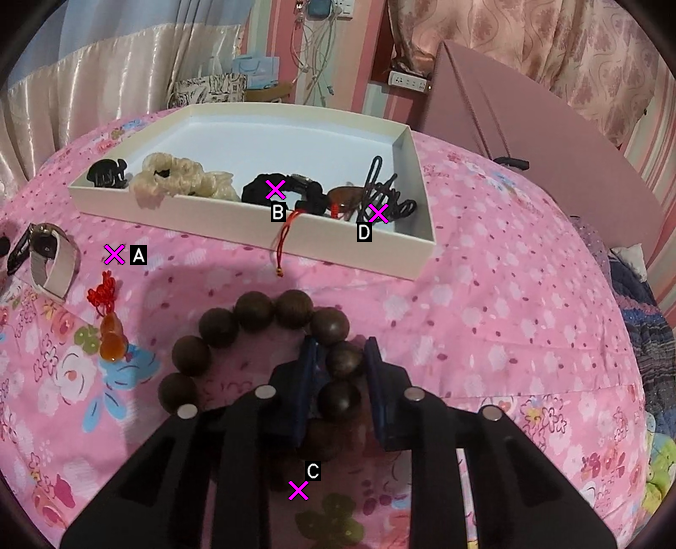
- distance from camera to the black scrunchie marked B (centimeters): 19
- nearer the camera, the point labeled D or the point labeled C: point labeled C
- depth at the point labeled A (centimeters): 14
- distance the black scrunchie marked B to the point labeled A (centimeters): 14
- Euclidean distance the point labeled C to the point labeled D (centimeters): 18
